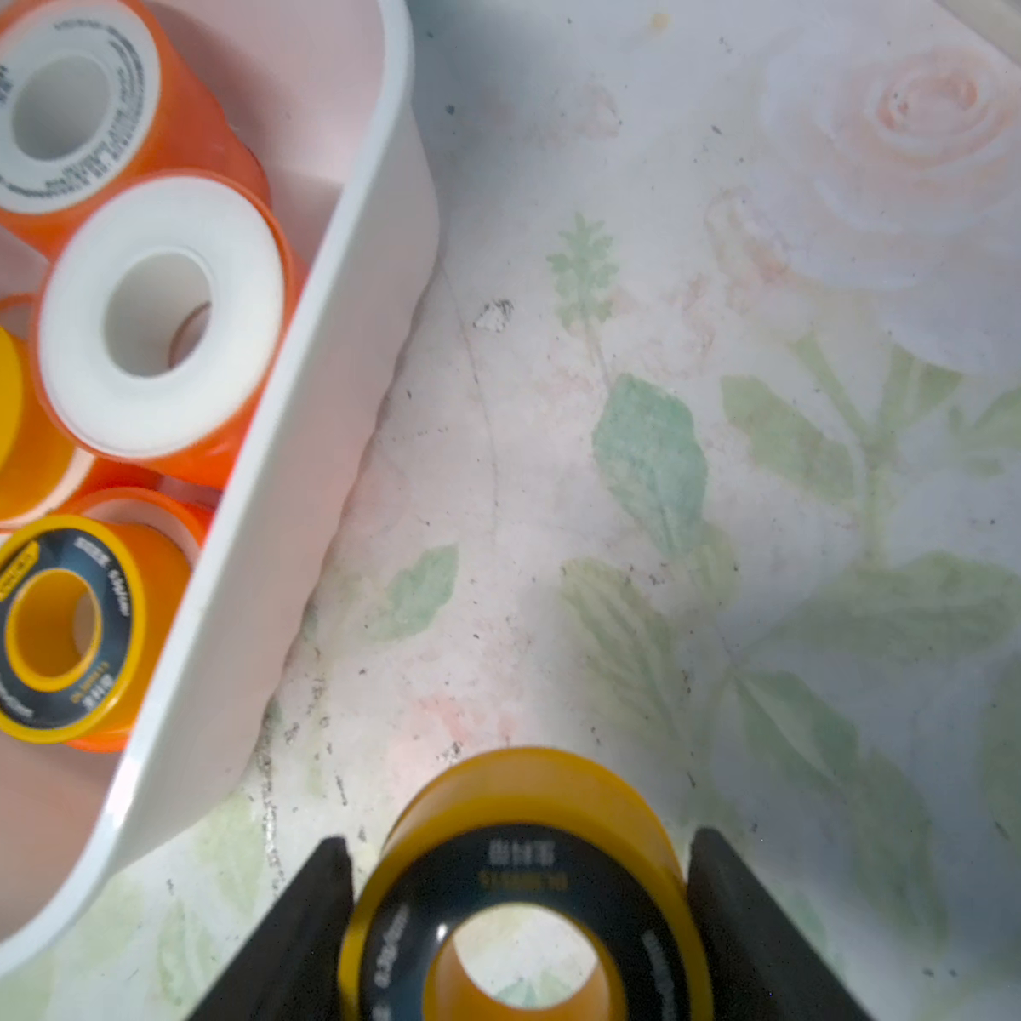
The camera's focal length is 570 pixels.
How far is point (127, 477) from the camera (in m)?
0.174
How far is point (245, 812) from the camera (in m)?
0.178
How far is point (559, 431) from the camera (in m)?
0.178
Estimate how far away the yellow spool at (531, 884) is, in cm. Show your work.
Actual size ≈ 4.1 cm
Edges: (366, 884), (684, 884)
Size in pixels = 684 − 366 = 318 px
Depth = focal length × actual size ÷ size in pixels = 570 × 4.1 ÷ 318 = 7.3 cm
